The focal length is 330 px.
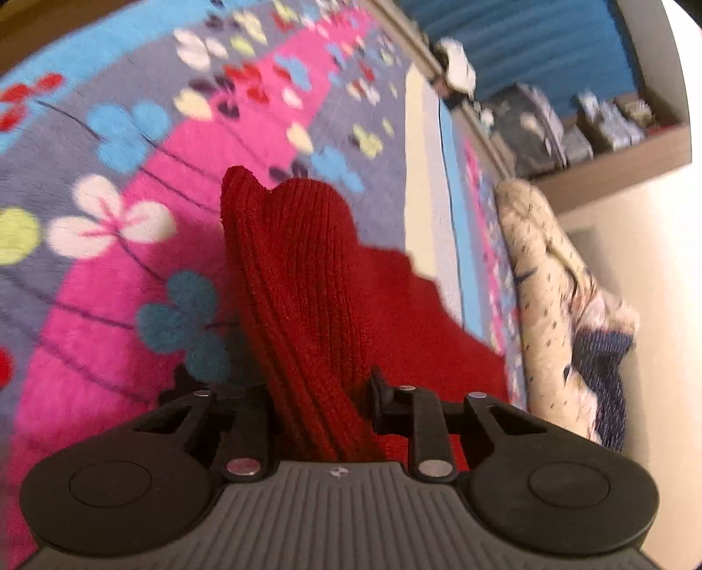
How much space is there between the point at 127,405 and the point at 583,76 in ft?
10.273

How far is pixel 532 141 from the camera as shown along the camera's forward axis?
1.778 meters

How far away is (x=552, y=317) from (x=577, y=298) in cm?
44.4

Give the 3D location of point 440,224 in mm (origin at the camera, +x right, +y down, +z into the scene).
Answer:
(191, -133, 607)

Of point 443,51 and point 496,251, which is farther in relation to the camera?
point 443,51

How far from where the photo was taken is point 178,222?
7.79 inches

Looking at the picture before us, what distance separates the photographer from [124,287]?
15.7cm

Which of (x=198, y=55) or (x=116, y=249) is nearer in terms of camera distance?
(x=116, y=249)

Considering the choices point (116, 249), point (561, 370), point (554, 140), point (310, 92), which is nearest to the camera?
point (116, 249)

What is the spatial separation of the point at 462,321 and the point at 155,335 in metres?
0.502

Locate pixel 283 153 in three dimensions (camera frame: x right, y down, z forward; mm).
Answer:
(-60, -143, 310)

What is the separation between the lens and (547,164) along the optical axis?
188.1 centimetres

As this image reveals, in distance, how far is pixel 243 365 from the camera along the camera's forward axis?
207 millimetres

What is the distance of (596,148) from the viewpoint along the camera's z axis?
177.9 cm

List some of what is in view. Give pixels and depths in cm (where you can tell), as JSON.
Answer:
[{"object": "flowered fleece blanket", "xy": [110, 307], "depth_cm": 14.8}, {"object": "red knit garment", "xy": [307, 263]}, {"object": "dark blue cloth", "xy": [601, 373], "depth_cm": 107.3}]

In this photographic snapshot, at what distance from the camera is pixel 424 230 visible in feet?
1.751

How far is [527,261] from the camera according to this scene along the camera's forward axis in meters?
1.085

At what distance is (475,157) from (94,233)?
156.9 centimetres
